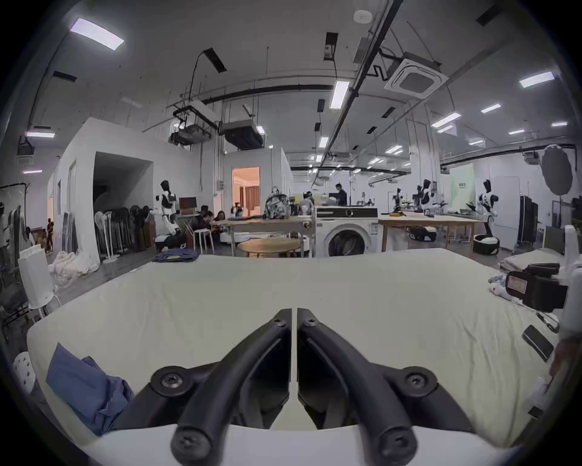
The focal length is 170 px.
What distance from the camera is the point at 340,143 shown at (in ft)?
27.452

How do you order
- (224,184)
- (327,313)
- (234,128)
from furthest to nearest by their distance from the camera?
(224,184)
(234,128)
(327,313)

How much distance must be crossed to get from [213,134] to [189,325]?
22.137ft

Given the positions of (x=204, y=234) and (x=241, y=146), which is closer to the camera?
(x=204, y=234)

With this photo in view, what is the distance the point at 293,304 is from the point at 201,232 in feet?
10.051

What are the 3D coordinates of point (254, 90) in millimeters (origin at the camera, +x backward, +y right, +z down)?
(-3067, -856, -3348)

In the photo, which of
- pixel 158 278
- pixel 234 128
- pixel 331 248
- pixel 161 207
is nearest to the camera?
pixel 158 278

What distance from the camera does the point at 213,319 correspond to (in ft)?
1.370

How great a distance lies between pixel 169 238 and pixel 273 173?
14.314ft

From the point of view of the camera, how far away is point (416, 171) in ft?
17.274

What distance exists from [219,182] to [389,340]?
665.3 cm

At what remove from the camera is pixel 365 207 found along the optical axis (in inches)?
56.48

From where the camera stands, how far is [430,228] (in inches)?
134.72

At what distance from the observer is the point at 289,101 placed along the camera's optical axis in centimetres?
570.9

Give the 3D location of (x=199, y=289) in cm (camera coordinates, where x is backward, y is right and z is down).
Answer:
(-57.2, -34.8, 21.3)

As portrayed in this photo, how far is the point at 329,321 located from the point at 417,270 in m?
0.578

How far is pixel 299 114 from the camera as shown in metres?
6.847

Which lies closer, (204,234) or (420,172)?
(204,234)

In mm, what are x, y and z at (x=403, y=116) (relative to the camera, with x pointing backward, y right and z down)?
(-4432, 4029, -4226)

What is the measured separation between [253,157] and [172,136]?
122.38 inches

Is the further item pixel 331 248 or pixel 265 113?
pixel 265 113

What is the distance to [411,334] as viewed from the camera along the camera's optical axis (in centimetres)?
31.8

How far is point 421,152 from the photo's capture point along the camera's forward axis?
15.934ft
